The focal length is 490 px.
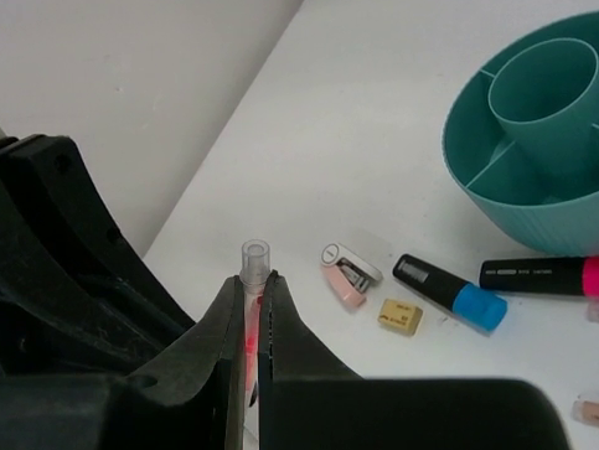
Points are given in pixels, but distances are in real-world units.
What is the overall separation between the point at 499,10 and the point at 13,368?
0.551 meters

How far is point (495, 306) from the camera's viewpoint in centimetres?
35.8

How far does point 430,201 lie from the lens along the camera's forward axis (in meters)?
0.462

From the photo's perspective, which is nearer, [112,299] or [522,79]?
[112,299]

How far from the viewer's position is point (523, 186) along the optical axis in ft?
1.100

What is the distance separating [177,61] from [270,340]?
0.786 metres

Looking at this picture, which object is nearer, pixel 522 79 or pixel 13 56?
pixel 522 79

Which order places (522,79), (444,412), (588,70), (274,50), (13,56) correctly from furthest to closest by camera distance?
(274,50), (13,56), (522,79), (588,70), (444,412)

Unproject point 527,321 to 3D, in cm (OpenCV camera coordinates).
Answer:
(16.1, 6.8, 35.2)

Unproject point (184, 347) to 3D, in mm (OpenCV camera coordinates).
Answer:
(-21, 23, 90)

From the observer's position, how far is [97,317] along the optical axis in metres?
0.162

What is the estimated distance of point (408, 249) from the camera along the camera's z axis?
0.452 metres

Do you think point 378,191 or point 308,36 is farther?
point 308,36

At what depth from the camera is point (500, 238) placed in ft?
1.300

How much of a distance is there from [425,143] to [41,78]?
0.554 meters

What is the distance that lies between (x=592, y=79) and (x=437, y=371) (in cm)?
22.4

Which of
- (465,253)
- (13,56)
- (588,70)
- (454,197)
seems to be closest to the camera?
(588,70)

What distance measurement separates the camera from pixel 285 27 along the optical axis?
89.0 centimetres

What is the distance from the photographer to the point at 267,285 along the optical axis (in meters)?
0.132

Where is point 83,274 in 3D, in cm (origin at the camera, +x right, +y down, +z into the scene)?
(-8.0, 1.8, 17.7)

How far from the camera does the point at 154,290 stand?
18.2 cm

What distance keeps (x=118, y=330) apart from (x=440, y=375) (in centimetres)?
28.0

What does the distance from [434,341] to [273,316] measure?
31.4cm
